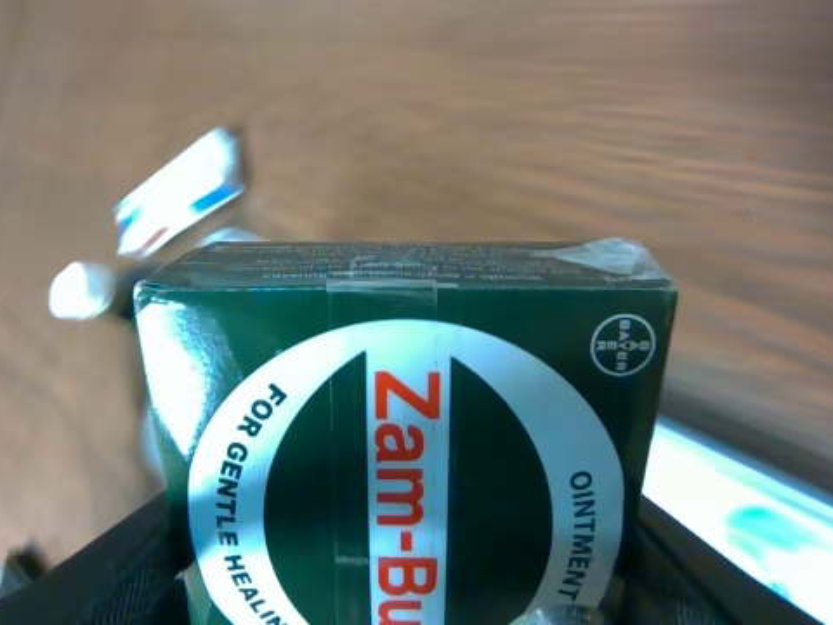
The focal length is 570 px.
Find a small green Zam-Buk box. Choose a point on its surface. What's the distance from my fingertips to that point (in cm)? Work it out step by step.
Where the fingertips would meet: at (403, 517), depth ≈ 9.5 cm
Small green Zam-Buk box: at (403, 389), depth ≈ 6.9 cm
Ahead = object depth - fingertip depth = 6.9 - 9.5 = -2.6 cm
Right of the fingertips ≈ 0.0 cm
Down from the fingertips ≈ -2.5 cm
Straight-line distance = √(ahead² + right² + down²) = √((-2.6)² + 0.0² + (-2.5)²) = 3.6 cm
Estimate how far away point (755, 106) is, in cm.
24.2
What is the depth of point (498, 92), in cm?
31.3
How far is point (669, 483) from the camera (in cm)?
24.3
